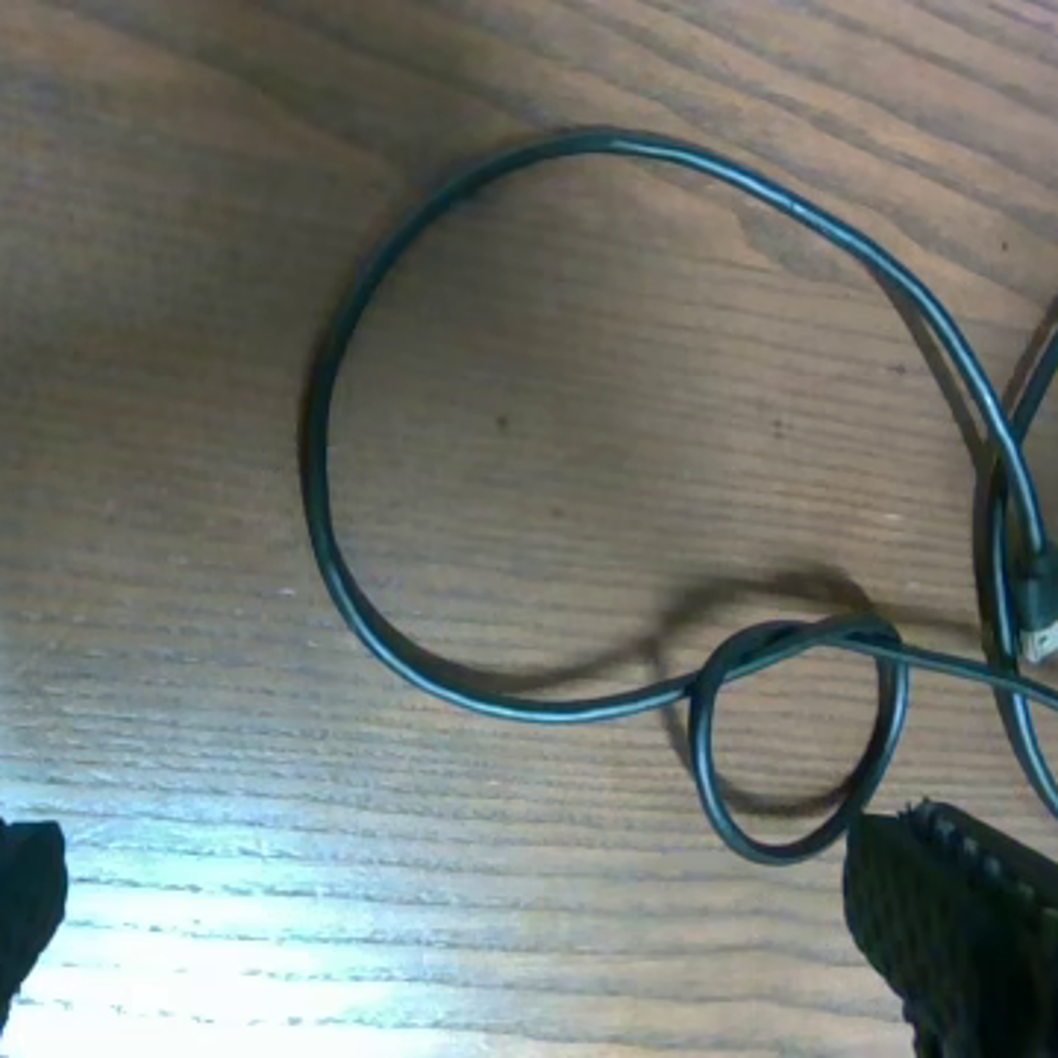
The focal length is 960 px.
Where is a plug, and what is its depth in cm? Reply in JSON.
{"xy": [1041, 583], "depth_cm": 22.8}
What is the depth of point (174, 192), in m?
0.179
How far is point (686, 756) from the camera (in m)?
0.212
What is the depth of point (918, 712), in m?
0.232
